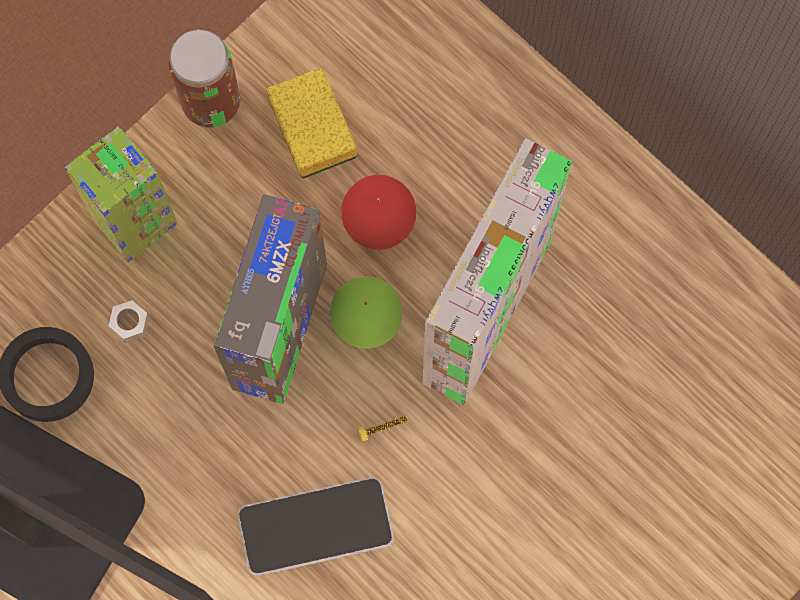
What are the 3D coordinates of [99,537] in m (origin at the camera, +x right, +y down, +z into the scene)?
(-0.256, 0.202, 1.631)

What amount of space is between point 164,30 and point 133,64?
0.240ft

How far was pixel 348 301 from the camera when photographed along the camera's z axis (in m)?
2.06

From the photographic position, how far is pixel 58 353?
2.12 meters

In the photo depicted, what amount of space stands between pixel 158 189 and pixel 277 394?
25.3 cm

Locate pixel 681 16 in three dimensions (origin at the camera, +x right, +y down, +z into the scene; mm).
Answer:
(306, -308, 2081)

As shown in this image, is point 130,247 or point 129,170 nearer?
point 129,170

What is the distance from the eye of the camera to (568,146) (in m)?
2.18

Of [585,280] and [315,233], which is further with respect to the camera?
[585,280]

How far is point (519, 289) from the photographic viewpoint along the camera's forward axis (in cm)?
204.0

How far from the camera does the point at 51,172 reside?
2.92 m

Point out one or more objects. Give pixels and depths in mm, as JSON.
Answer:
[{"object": "sponge", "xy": [312, 123], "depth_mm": 2150}, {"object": "box", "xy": [122, 193], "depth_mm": 1970}]

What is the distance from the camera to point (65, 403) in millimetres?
2081

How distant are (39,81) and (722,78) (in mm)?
1245

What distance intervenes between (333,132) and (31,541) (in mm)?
558

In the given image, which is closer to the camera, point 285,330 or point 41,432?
point 285,330

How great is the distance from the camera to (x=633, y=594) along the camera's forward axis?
205.2cm

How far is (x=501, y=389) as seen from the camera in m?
2.11
